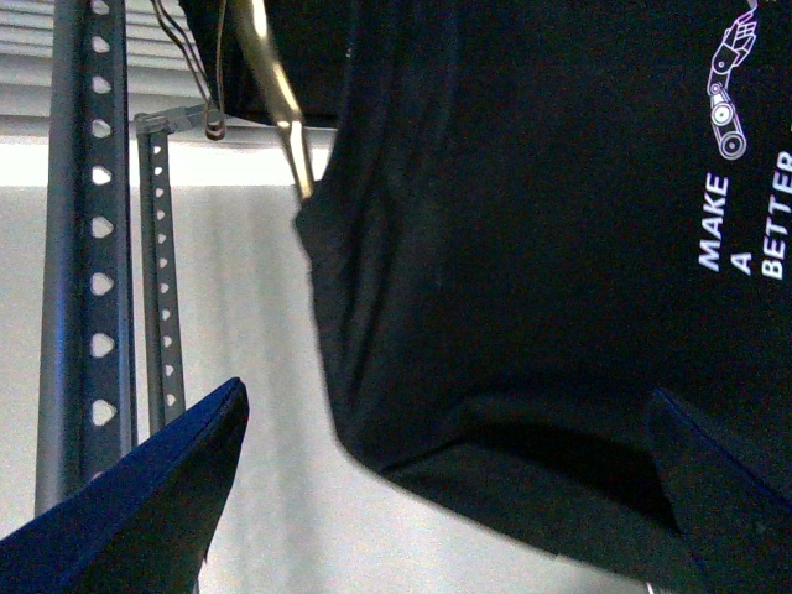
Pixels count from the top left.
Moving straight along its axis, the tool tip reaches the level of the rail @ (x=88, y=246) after 10.9 in.
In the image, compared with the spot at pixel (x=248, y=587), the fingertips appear higher.
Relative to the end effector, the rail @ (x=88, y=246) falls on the left.
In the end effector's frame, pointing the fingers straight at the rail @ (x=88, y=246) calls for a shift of 9.9 in to the left and 3.4 in down.
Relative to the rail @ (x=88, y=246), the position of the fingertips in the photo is lower.
